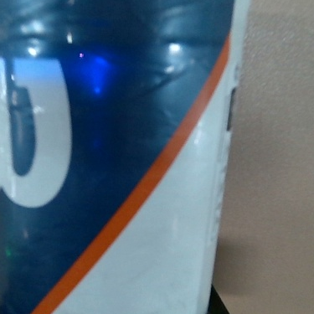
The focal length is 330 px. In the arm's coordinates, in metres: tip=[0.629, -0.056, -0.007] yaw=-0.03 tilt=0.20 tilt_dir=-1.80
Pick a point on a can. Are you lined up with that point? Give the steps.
Can: at (105, 180)
Spot straight below the gripper: (101, 290)
Gap right in the picture ≈ 0.010 m
Gap up in the picture ≈ 0.081 m
Picture right, in the arm's axes = (cos(yaw), sin(yaw)) = (cos(-0.03), sin(-0.03)) = (1.000, -0.030)
Picture up, in the arm's axes = (-sin(yaw), cos(yaw)) = (0.030, 1.000)
Move = gap right × picture right + gap up × picture up = 0.010 × (1.000, -0.030) + 0.081 × (0.030, 1.000) = (0.012, 0.081) m
Goal = tip + move = (0.629, -0.056) + (0.012, 0.081) = (0.641, 0.025) m
Distance to move = √(0.012² + 0.081²) = 0.082 m
Lined up (within 0.02 m)? 0.082 ≥ 0.02, so no
